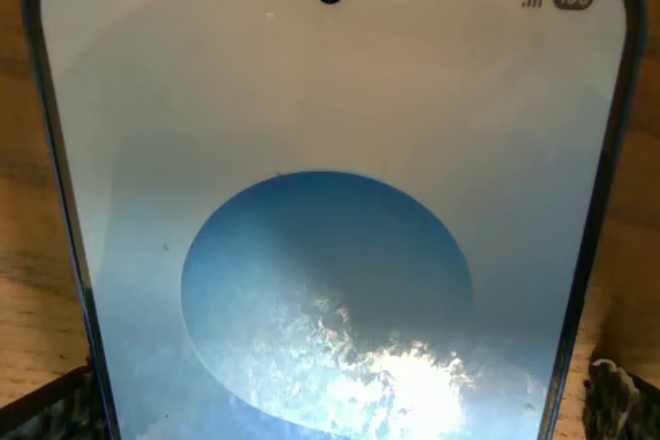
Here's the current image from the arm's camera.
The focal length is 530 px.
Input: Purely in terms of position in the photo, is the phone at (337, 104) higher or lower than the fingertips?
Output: higher
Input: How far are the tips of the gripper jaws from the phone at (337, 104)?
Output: approx 5.4 centimeters
